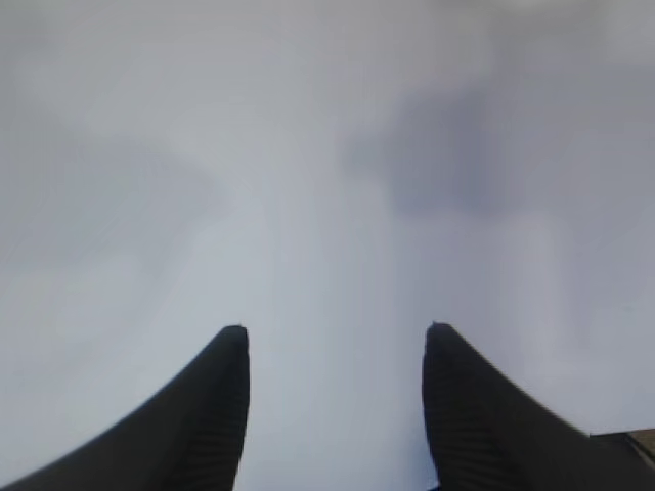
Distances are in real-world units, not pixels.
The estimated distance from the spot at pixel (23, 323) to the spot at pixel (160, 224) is 9cm.
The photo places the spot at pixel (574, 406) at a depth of 28cm.
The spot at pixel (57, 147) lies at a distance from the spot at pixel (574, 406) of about 31cm.
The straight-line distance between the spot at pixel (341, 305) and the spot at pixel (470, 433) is 19cm.
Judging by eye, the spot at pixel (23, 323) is 27cm from the camera.
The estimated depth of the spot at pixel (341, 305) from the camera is 28cm.
